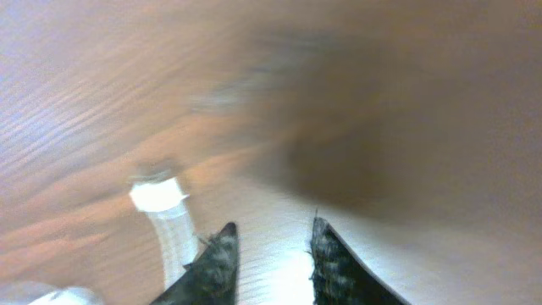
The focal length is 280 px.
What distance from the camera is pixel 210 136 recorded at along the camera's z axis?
0.164 m

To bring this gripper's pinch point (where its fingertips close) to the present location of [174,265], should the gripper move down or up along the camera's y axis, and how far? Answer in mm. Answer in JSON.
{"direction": "down", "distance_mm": 36}

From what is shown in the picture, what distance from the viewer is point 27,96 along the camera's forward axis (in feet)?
0.713

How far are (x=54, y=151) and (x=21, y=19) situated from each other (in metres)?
0.115

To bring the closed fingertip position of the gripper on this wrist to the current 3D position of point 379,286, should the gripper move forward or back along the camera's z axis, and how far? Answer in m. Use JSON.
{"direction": "back", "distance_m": 0.039}

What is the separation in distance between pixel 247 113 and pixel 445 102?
98mm

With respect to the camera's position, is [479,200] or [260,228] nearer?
[479,200]

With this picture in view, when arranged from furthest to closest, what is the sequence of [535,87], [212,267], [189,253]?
[189,253] > [535,87] > [212,267]

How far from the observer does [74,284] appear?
0.195 metres

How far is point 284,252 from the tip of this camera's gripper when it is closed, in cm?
5.7

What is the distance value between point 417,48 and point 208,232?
0.484 feet

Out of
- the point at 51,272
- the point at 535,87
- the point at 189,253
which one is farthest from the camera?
the point at 51,272

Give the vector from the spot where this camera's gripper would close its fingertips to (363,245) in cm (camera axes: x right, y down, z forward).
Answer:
(4.7, 1.1, 4.0)

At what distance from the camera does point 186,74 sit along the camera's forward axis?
6.71 inches

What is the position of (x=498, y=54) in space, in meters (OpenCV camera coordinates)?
(0.101, -0.043, 0.120)

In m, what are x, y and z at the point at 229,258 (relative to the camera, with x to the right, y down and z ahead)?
(-0.011, 0.030, 0.076)

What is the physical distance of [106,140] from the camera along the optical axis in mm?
190

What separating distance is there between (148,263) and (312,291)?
10.5 cm

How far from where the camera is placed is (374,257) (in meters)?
0.133

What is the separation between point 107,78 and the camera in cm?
19.1

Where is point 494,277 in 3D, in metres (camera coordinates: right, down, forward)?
(0.098, 0.054, 0.118)

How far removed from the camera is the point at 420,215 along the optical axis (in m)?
0.127

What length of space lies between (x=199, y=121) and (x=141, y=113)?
4.5 cm

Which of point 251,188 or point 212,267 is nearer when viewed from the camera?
point 212,267

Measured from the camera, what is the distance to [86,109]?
197 millimetres

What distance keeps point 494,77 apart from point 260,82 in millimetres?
110

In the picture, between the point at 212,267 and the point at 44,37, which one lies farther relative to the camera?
the point at 44,37
